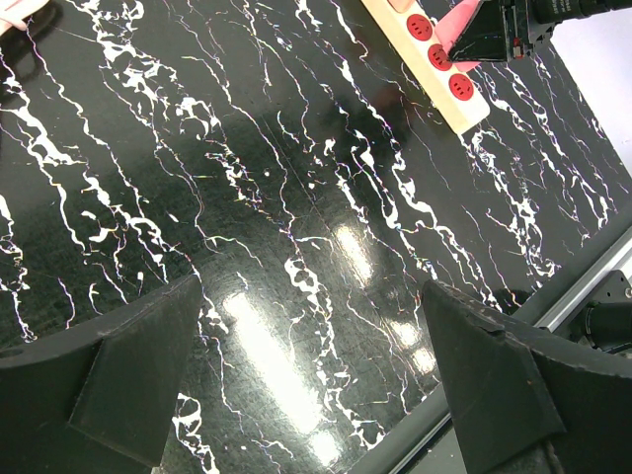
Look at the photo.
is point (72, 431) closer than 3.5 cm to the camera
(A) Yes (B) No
(B)
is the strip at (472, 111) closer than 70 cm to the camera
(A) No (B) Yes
(B)
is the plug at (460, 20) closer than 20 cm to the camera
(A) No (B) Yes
(A)
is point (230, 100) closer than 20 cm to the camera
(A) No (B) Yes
(A)
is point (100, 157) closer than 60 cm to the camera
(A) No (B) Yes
(B)
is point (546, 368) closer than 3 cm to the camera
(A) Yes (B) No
(B)
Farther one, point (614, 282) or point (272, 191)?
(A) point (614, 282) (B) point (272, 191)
(A)
